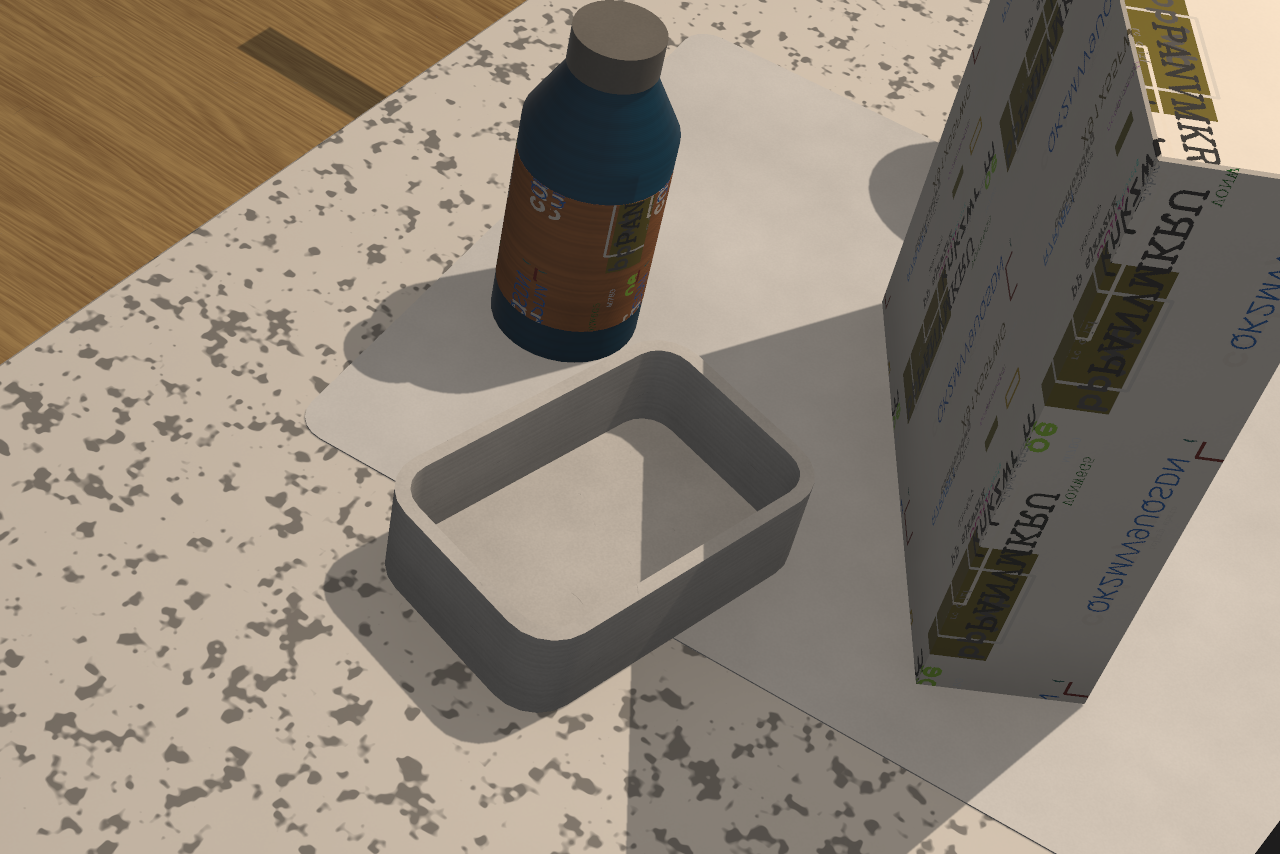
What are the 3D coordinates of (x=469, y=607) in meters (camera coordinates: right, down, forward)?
(-0.049, 0.052, 0.584)

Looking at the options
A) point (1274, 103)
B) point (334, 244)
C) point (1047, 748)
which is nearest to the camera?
point (1274, 103)

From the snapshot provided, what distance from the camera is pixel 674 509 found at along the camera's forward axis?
2.138 ft

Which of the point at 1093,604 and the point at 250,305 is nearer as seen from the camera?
the point at 1093,604

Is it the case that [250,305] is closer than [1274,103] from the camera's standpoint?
No

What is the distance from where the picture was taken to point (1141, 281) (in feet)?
1.640

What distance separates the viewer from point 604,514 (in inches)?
25.40

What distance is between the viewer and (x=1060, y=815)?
60.1cm

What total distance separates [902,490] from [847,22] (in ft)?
0.871

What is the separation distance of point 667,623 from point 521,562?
51 mm

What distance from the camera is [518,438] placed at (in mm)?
631

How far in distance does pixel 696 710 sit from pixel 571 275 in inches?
5.93

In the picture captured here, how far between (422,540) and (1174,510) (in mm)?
212

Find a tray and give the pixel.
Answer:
(594,522)

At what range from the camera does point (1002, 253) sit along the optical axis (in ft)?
1.940

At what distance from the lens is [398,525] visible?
597 millimetres

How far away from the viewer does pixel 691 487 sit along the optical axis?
65.9 centimetres

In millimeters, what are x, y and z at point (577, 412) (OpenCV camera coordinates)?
(-20, -5, 646)
